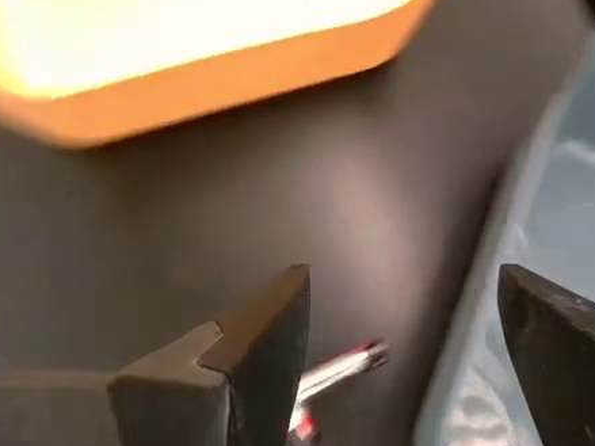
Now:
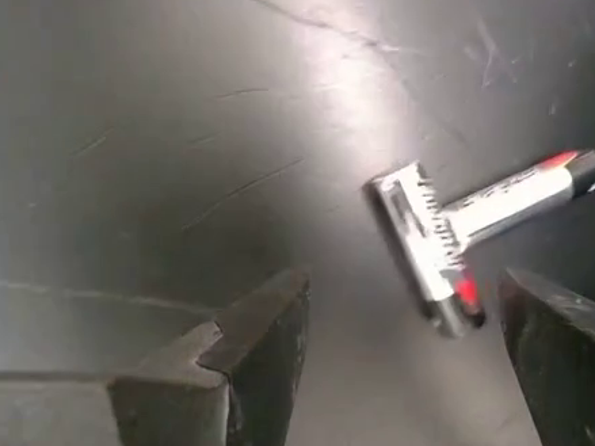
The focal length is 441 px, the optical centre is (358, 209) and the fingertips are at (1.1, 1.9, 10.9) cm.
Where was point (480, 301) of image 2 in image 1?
[317, 427]
